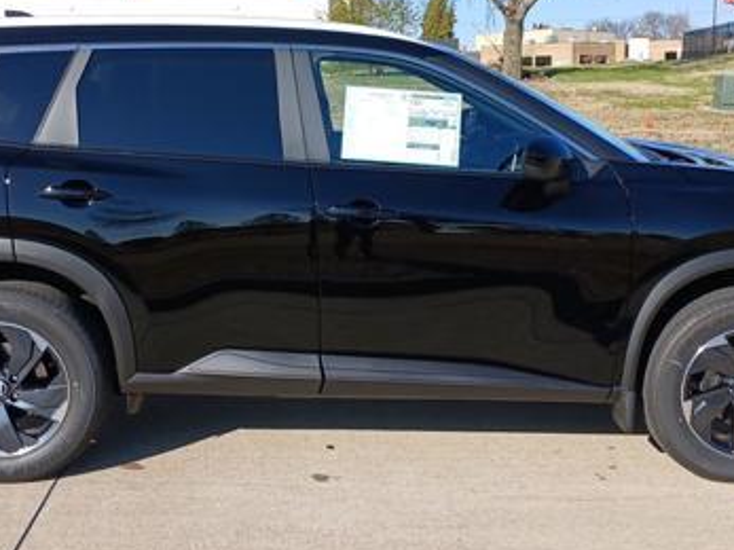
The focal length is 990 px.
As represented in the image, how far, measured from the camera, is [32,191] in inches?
147

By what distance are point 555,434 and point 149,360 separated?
6.03 ft

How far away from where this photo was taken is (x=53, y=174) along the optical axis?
3.75 meters

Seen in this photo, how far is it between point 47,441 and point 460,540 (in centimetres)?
163

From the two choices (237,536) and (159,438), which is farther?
(159,438)

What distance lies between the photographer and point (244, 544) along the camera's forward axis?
11.5 feet

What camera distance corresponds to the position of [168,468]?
408cm

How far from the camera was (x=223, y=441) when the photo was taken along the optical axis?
4376 mm

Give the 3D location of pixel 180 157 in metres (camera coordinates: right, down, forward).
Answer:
(-0.72, -0.46, 3.83)

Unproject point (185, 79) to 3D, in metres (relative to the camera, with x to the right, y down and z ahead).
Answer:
(-0.73, -0.78, 3.91)

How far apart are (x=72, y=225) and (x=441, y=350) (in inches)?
58.3

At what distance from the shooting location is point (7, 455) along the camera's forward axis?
391cm

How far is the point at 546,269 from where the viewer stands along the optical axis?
3.82m

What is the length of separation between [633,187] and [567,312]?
550 millimetres

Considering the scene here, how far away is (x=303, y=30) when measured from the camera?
3.98 metres

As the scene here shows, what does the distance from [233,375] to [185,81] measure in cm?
118

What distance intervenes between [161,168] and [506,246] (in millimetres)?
1354

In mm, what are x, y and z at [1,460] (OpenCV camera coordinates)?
(-1425, 717, 3912)

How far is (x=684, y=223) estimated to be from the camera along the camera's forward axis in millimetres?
3832
